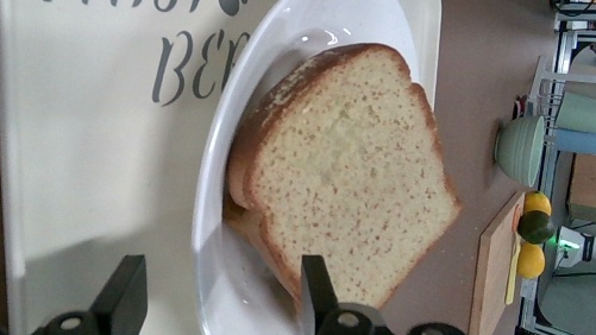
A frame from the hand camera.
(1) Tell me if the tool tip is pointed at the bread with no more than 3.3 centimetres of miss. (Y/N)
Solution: N
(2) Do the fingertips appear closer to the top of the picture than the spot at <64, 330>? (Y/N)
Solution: Y
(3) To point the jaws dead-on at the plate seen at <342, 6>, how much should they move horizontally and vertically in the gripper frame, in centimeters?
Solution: right by 5.9 centimetres, up by 10.7 centimetres
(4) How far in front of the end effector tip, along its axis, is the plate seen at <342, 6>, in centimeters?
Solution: 9.4 centimetres
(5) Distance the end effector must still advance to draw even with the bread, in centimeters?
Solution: 4.0 centimetres
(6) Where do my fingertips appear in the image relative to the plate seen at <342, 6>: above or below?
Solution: below
